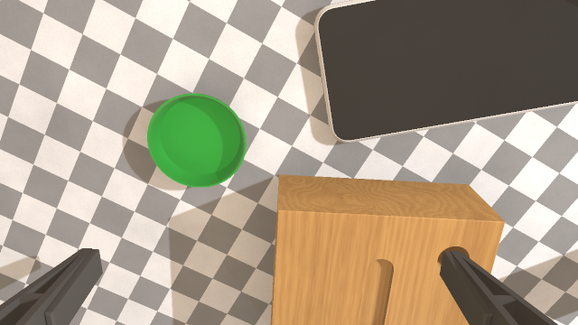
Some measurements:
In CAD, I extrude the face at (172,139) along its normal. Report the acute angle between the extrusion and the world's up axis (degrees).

0

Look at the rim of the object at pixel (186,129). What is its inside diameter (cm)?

5.3

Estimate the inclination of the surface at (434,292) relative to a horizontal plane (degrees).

0

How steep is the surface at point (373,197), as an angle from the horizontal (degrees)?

90

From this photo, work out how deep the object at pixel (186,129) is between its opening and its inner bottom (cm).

1.0

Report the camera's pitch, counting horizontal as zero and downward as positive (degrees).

69

